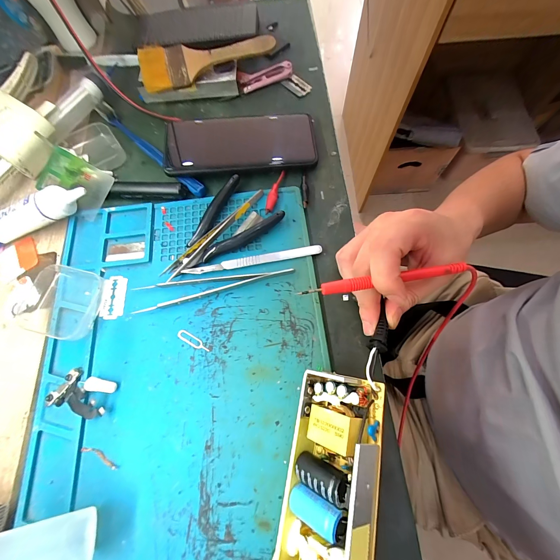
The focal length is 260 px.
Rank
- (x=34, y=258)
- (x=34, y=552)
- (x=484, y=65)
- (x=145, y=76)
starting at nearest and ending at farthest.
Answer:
(x=34, y=552) → (x=34, y=258) → (x=145, y=76) → (x=484, y=65)

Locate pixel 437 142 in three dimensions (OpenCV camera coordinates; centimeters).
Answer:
(55.0, -48.0, 90.5)

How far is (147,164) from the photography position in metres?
0.306

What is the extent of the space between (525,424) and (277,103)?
43.6 cm

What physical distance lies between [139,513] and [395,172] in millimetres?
1181

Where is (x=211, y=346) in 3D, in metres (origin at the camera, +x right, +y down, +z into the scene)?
(-0.061, 0.060, 0.232)

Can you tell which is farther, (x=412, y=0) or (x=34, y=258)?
(x=412, y=0)

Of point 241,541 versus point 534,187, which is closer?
point 241,541

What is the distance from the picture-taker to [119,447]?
0.209 m

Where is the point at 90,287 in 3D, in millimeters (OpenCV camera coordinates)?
(-184, 8, 252)

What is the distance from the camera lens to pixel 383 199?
3.850ft

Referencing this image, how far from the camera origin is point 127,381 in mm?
226

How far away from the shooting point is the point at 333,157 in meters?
0.294

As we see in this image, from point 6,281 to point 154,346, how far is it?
0.178 metres

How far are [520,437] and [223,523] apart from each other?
0.273 m

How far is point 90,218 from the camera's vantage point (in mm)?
277

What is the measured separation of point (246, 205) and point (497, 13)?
0.668 m

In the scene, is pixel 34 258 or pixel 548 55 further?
pixel 548 55

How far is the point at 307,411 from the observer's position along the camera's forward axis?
194 millimetres

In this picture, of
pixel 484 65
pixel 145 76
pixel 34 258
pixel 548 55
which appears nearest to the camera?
pixel 34 258

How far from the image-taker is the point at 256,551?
184 millimetres

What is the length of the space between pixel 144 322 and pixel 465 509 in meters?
0.448

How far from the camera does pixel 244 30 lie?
379 millimetres
